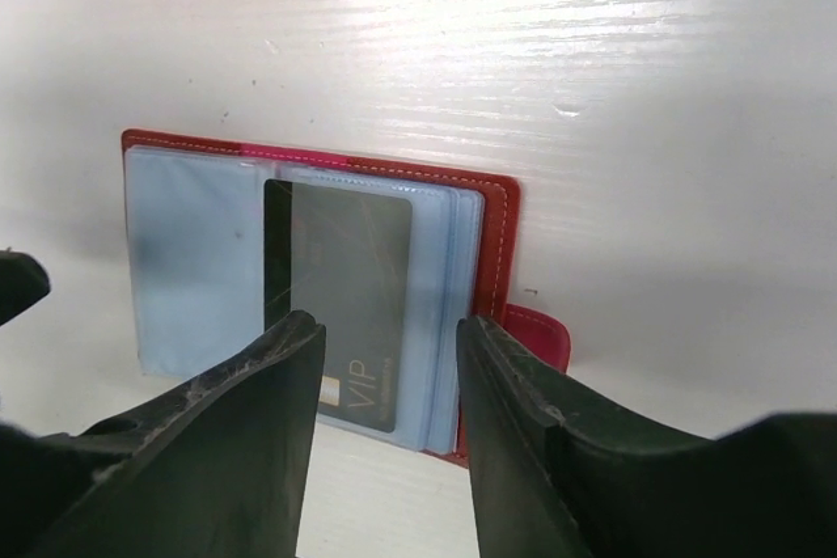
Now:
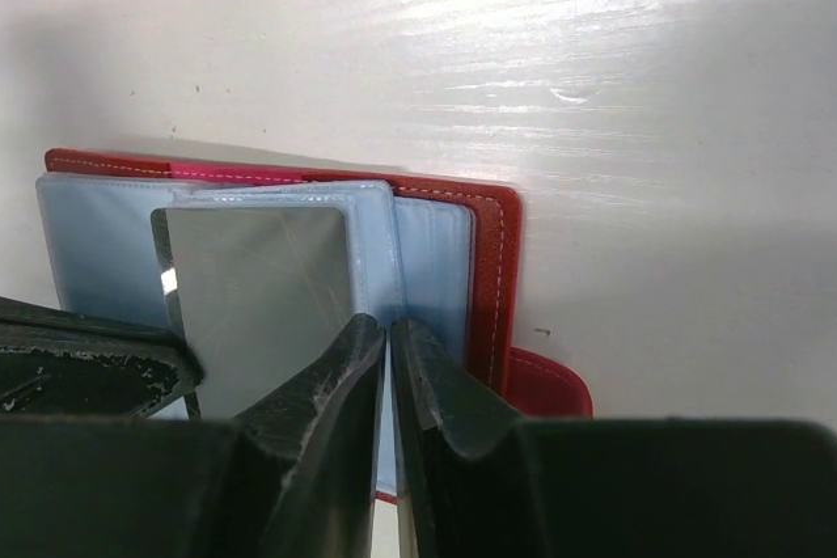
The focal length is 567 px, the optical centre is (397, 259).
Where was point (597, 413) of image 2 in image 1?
[574, 352]
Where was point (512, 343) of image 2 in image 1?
[508, 300]
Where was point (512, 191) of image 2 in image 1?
[515, 180]
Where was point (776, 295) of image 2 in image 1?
[705, 264]
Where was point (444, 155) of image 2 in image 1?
[465, 149]
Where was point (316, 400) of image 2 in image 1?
on the gripper
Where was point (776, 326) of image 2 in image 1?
[704, 288]
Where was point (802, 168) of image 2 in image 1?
[725, 172]
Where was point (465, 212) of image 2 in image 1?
[479, 194]
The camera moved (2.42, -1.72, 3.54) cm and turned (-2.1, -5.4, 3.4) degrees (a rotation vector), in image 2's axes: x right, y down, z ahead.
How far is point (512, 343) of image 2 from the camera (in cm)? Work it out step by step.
Same point in image 1: (508, 300)
Lens distortion: small
Without the rotation = (508, 300) rotated by (2.1, 5.4, -3.4) degrees = (566, 271)
Disparity in y = 271 - 343 = -72 px
Pixels from centre = 271 - 259 = 12 px
Depth = (focal length * move down - pixels from centre * move ahead) / disparity = (567 * (-1.72) - 12 * 3.54) / (-72) = (-975.24 - 42.48) / (-72) = -1017.72 / (-72) = 14.1 cm
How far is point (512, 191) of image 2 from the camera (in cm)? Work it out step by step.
Same point in image 1: (515, 180)
Lens distortion: small
Without the rotation = (515, 180) rotated by (2.1, 5.4, -3.4) degrees = (567, 148)
Disparity in x = 567 - 512 = 55 px
Pixels from centre = 567 - 397 = 170 px
Depth = (focal length * move right - pixels from centre * move ahead) / disparity = (567 * 2.42 - 170 * 3.54) / 55 = (1372.14 - 601.8) / 55 = 770.34 / 55 = 14.0 cm
